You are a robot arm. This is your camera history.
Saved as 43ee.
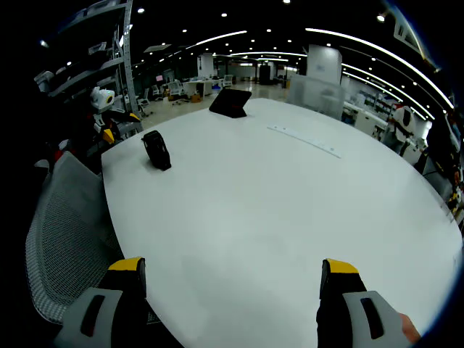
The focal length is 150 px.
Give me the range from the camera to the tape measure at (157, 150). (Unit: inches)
About 13.6 inches.
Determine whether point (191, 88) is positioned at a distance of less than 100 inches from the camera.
no
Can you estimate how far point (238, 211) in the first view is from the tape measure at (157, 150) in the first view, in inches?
I'd say 10.0 inches.
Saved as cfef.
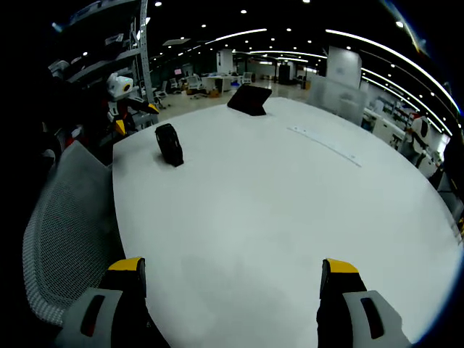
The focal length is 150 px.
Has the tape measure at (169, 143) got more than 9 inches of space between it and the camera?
yes
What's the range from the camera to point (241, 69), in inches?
Looks like 192.9 inches.
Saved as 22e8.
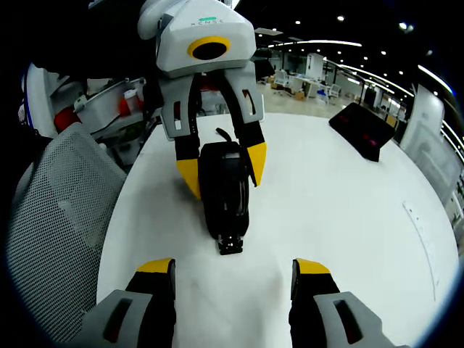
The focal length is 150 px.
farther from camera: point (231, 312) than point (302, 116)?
no
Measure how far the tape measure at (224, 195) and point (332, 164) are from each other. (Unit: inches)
That's roughly 9.8 inches.
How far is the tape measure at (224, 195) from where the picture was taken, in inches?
Depth: 5.1 inches.
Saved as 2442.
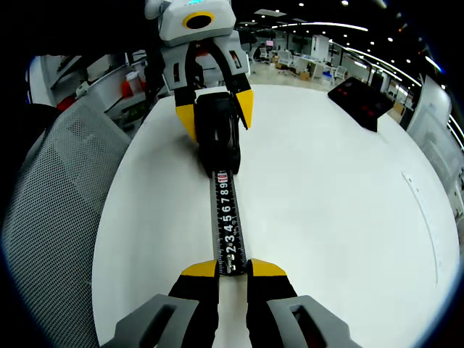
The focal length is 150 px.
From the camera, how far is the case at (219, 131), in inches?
Somewhere near 6.2 inches.
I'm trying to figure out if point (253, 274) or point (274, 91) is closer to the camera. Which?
Should be point (253, 274).
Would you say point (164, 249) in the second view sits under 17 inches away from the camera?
yes
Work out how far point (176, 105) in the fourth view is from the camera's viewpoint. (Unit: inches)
Around 6.1 inches.
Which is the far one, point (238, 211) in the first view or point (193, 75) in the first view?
Point (193, 75) in the first view is more distant.
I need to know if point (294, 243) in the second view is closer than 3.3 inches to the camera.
no
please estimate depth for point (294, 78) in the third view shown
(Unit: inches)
It's 130.3 inches away.
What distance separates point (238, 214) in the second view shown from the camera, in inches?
Close to 9.4 inches.
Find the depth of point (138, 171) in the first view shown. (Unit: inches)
I'd say 13.9 inches.
